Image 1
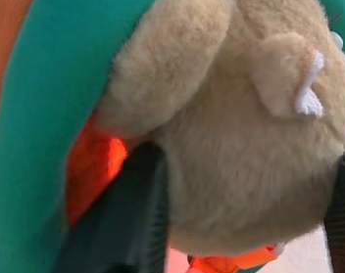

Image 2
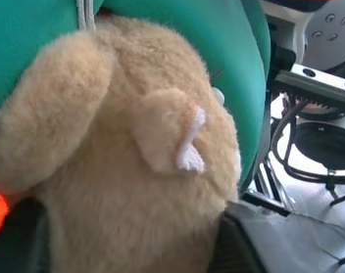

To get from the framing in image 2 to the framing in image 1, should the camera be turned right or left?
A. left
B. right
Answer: A.
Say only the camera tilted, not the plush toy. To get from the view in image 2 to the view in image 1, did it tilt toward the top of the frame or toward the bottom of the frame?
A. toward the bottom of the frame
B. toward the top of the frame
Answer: A.
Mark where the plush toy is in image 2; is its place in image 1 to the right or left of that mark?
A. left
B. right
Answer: B.
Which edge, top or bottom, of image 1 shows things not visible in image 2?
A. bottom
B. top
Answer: A.
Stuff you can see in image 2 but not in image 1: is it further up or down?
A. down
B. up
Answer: B.
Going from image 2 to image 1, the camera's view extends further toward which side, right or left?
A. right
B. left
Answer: B.
